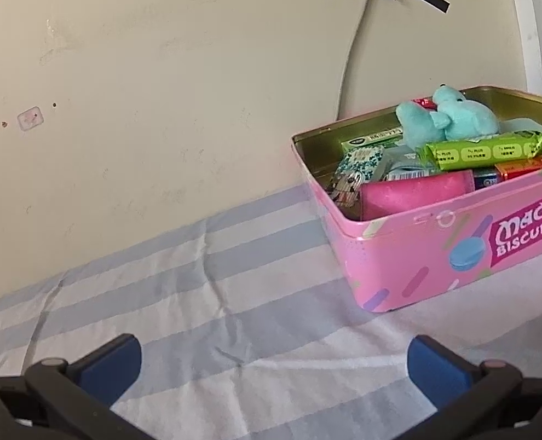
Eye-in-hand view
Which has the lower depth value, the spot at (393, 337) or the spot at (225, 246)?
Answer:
The spot at (393, 337)
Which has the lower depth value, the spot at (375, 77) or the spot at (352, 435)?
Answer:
The spot at (352, 435)
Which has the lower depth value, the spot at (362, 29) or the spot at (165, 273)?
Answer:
The spot at (165, 273)
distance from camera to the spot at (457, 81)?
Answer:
0.557 metres
